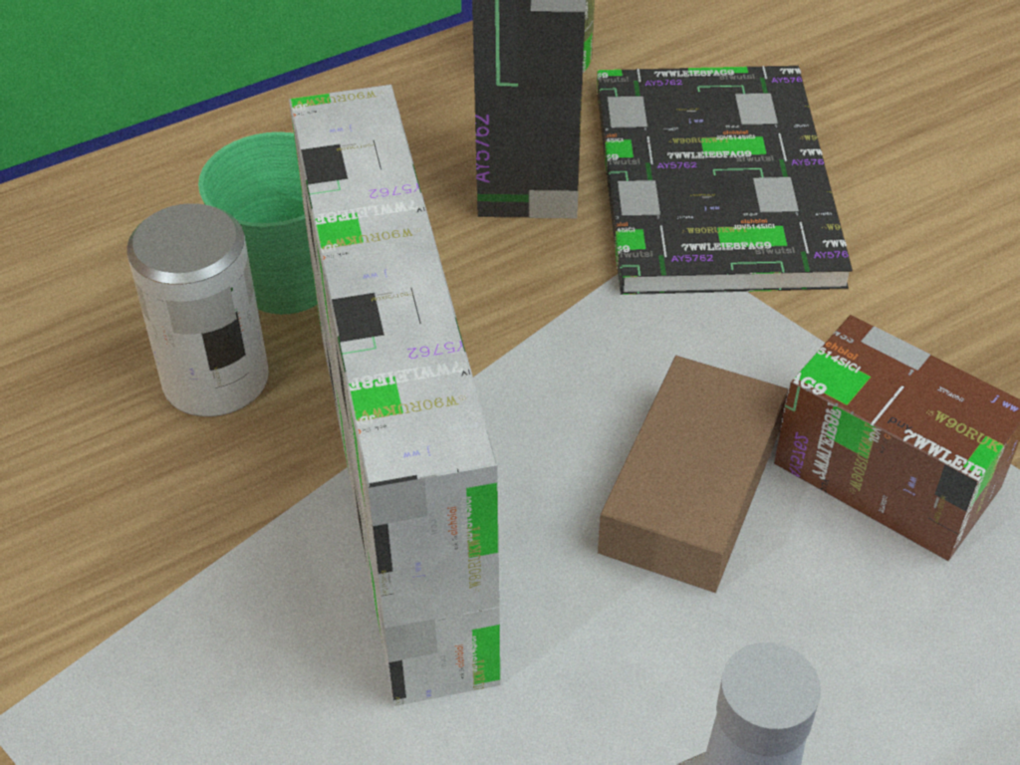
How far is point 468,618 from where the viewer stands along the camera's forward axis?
29.48 inches

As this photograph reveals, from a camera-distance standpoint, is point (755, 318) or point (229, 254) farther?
point (755, 318)

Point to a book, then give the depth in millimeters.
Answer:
[717,182], 1047 millimeters

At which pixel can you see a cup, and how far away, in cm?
(266, 195), 99.6 cm

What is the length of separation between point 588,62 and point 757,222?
216mm

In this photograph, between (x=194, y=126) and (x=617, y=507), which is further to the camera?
(x=194, y=126)

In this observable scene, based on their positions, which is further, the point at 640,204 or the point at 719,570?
the point at 640,204

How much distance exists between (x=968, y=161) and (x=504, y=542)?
47.1 centimetres

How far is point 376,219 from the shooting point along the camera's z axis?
77.0 centimetres

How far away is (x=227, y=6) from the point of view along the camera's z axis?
231.1 cm

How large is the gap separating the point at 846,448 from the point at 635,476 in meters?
0.12

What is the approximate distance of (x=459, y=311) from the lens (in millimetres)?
989

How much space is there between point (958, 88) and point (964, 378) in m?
0.38

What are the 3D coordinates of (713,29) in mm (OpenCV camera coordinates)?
(161, -278, 1196)

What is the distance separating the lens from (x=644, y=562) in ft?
2.78

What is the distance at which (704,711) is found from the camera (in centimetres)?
79.3

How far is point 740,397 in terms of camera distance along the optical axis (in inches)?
34.94

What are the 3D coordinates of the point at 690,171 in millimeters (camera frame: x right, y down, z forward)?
(126, -147, 1055)

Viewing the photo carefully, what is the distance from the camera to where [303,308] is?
0.99m
